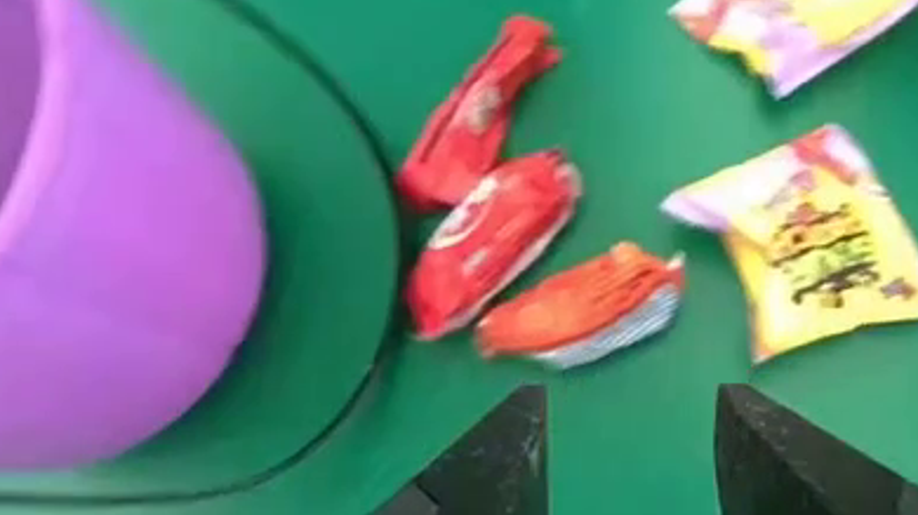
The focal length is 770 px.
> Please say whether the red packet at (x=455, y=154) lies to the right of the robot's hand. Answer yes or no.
no
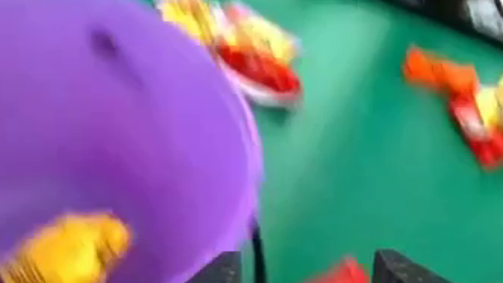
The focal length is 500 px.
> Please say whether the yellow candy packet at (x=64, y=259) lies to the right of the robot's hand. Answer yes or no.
no
